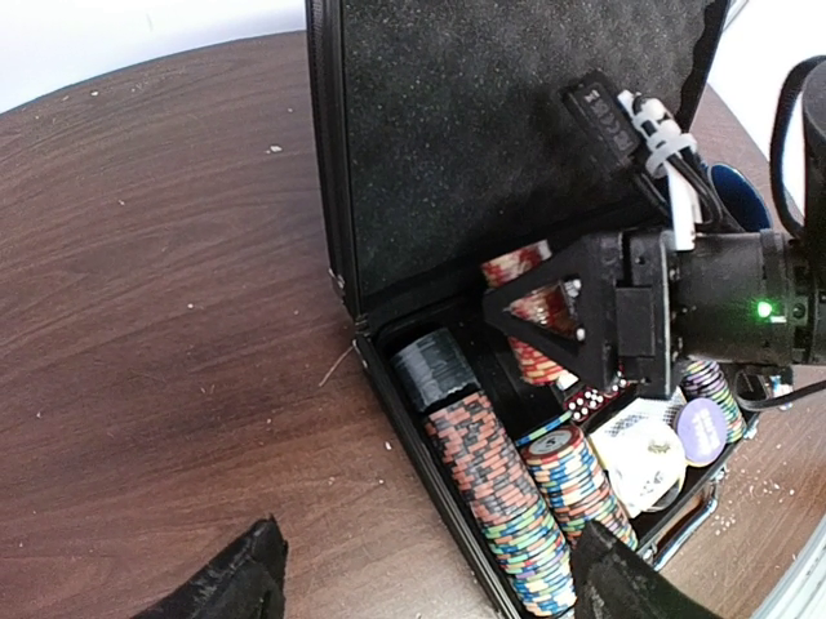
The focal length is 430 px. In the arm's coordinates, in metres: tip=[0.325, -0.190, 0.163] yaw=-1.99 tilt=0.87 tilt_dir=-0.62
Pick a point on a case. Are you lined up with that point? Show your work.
Case: at (454, 157)
Where the gripper would land if it went straight down: (368, 522)
Offset right in the picture ≈ 0.024 m
Offset up in the picture ≈ 0.170 m
Picture right, in the arm's axes = (cos(yaw), sin(yaw)) = (cos(-1.99), sin(-1.99)) = (-0.407, -0.913)
Picture up, in the arm's axes = (-sin(yaw), cos(yaw)) = (0.913, -0.407)
Move = offset right * picture right + offset up * picture up = 0.024 * (-0.407, -0.913) + 0.170 * (0.913, -0.407) = (0.145, -0.091) m
New position = tip + move = (0.325, -0.190) + (0.145, -0.091) = (0.470, -0.281) m
Length of the move = sqrt(0.145^2 + (-0.091)^2) = 0.171 m
Lined up (within 0.02 m)? 0.171 >= 0.02, so no
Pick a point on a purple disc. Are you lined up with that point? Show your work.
Purple disc: at (701, 426)
Where the gripper would land if it went straight down: (368, 522)
Offset right in the picture ≈ 0.224 m
Offset up in the picture ≈ 0.050 m
Picture right, in the arm's axes = (cos(yaw), sin(yaw)) = (cos(-1.99), sin(-1.99)) = (-0.407, -0.913)
Picture up, in the arm's axes = (-sin(yaw), cos(yaw)) = (0.913, -0.407)
Move = offset right * picture right + offset up * picture up = 0.224 * (-0.407, -0.913) + 0.050 * (0.913, -0.407) = (-0.046, -0.225) m
New position = tip + move = (0.325, -0.190) + (-0.046, -0.225) = (0.279, -0.415) m
Length of the move = sqrt((-0.046)^2 + (-0.225)^2) = 0.230 m
Lined up (within 0.02 m)? 0.230 >= 0.02, so no
